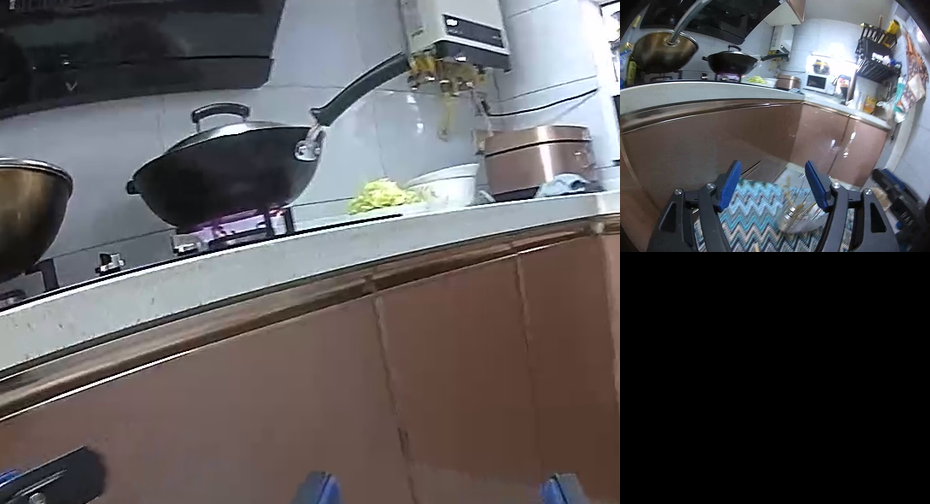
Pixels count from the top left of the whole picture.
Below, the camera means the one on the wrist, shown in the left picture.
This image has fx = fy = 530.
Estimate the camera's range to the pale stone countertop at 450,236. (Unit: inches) 26.7 inches
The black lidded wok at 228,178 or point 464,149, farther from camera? Point 464,149
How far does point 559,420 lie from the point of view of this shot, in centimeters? 80.5 centimeters
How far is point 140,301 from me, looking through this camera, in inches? 17.8 inches
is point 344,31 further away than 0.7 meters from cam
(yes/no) Yes
